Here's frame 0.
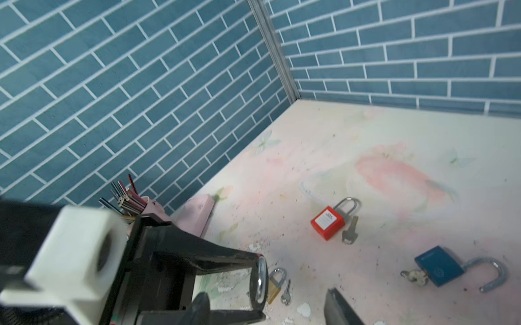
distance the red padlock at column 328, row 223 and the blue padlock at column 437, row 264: The distance is about 15.3 cm.
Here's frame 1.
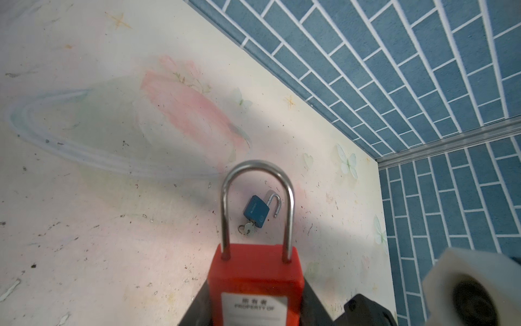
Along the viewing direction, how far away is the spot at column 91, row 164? Approximately 19.5 cm.
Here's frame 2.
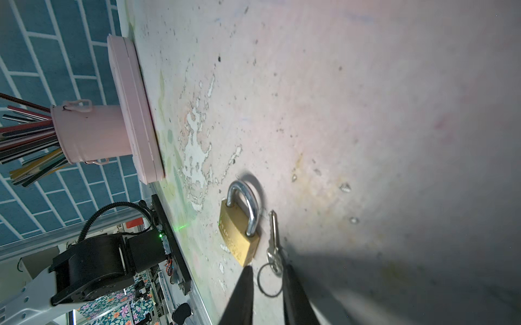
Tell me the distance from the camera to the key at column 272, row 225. I'd estimate 9.9 cm.
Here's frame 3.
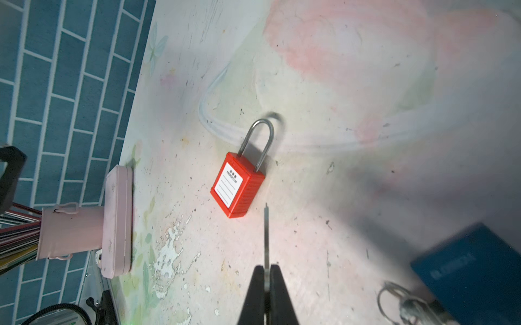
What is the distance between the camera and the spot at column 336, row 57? Around 13.8 cm.
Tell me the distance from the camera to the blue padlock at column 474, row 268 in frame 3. 7.7 cm, roughly.
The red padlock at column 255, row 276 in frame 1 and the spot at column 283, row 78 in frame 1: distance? About 48.0 cm, straight-line.
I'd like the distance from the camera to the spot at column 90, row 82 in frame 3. That's 42.6 cm.
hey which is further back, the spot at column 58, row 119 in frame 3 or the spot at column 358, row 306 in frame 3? The spot at column 58, row 119 in frame 3 is deeper.
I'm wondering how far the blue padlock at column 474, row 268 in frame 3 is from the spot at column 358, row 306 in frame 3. Roughly 6.3 cm.
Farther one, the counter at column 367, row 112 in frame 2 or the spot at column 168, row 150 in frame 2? The spot at column 168, row 150 in frame 2 is further away.
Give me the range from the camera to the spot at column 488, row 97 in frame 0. Maybe 41.8 cm.
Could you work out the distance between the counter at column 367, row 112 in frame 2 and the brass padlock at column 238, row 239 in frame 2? That's roughly 9.5 cm.
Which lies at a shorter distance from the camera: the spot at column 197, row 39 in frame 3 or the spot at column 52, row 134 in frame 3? the spot at column 197, row 39 in frame 3
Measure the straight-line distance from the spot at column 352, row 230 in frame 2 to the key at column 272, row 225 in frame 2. About 4.4 cm, straight-line.
